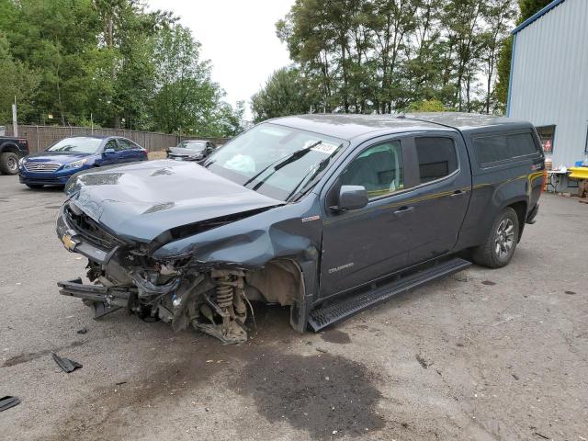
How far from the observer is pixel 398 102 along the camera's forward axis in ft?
118

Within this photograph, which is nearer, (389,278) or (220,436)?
(220,436)

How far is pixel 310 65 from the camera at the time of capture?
1505 inches

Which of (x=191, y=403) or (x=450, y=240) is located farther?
(x=450, y=240)

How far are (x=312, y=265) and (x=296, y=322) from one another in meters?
0.57

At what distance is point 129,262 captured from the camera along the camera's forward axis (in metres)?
3.24

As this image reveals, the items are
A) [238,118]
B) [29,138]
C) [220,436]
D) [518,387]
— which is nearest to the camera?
[220,436]

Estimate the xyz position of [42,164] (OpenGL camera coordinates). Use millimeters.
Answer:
(-6555, 1450, -11930)

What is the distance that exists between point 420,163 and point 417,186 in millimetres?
242

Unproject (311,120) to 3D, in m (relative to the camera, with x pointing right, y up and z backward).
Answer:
(0.19, 1.05, -4.81)

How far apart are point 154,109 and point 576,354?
47653mm

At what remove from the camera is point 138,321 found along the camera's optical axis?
162 inches

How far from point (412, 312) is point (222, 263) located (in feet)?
7.58

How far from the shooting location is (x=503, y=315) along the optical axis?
4.59 metres

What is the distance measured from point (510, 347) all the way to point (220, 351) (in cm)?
245

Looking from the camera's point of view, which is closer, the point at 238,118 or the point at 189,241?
the point at 189,241

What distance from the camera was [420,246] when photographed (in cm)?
462

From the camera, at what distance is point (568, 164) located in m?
15.5

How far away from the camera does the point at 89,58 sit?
107 feet

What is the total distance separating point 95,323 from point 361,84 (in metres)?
34.0

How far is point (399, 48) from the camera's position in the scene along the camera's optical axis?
1432 inches

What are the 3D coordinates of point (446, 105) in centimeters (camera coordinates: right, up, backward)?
(1197, 902, -3578)

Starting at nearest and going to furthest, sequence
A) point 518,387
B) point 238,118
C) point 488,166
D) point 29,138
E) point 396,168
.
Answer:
point 518,387, point 396,168, point 488,166, point 29,138, point 238,118
